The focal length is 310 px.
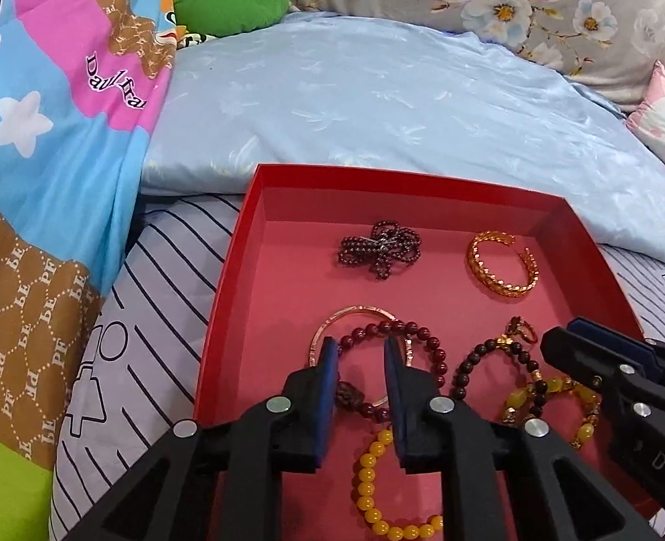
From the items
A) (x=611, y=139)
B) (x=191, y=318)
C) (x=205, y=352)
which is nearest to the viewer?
(x=205, y=352)

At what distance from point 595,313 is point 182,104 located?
0.41 m

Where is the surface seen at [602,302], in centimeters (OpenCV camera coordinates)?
(18.6, 2.4, 15.5)

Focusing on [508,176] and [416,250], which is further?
[508,176]

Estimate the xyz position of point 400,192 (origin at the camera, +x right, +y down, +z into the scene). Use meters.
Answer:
(0.045, -0.053, 0.202)

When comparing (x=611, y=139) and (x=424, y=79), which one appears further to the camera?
(x=611, y=139)

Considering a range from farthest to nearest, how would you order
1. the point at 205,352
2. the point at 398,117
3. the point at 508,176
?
1. the point at 398,117
2. the point at 508,176
3. the point at 205,352

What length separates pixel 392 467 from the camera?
0.414ft

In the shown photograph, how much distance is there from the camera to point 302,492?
117 mm

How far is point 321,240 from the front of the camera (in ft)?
0.69

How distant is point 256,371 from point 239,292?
0.04 metres

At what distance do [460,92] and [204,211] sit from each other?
0.37 metres

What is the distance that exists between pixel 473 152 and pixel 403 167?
90mm

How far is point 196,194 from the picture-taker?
23.4 centimetres

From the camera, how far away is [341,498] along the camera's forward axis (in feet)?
0.38

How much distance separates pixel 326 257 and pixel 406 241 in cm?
5.5

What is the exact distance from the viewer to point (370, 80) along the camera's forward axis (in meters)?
0.34

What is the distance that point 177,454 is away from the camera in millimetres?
59

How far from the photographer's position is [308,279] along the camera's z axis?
0.19 m

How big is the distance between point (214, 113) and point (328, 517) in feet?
1.02

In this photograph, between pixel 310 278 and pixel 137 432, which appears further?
pixel 310 278

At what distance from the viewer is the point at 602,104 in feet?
2.01

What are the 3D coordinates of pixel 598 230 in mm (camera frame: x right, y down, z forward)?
(251, -37, 215)
